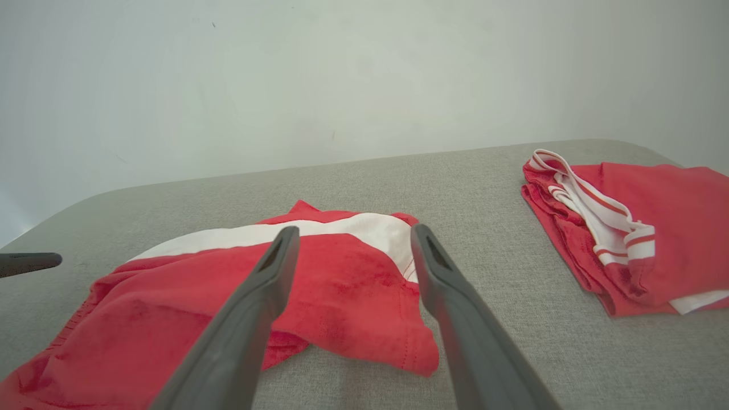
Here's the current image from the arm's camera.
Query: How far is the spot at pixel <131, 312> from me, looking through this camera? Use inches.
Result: about 7.5 in
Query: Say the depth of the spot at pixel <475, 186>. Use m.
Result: about 0.318 m
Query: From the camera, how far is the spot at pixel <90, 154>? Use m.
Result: about 0.700 m
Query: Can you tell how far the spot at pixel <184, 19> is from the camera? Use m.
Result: about 0.516 m
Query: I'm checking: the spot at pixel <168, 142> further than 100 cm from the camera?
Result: no
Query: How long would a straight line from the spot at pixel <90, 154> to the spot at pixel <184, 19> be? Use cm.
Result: about 46.4 cm
